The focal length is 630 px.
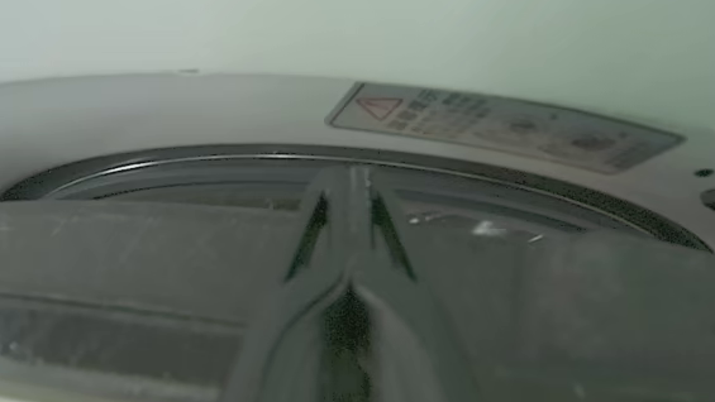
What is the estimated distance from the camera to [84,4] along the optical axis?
10.8 cm

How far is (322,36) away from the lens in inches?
4.28

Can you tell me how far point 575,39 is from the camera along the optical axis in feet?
0.347

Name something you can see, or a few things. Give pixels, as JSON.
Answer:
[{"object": "door", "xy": [41, 298]}]

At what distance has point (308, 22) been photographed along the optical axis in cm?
10.6

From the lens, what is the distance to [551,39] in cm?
10.6
